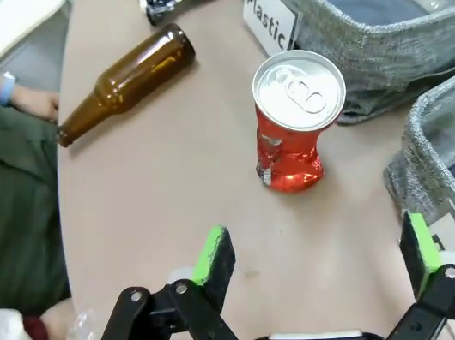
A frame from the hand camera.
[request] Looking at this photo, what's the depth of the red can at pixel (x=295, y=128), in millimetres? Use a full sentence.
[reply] In camera coordinates, the red can at pixel (x=295, y=128) has a depth of 160 mm.
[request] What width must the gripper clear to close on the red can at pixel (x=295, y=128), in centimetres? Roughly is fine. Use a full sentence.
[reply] The width across the red can at pixel (x=295, y=128) works out to 4 cm.
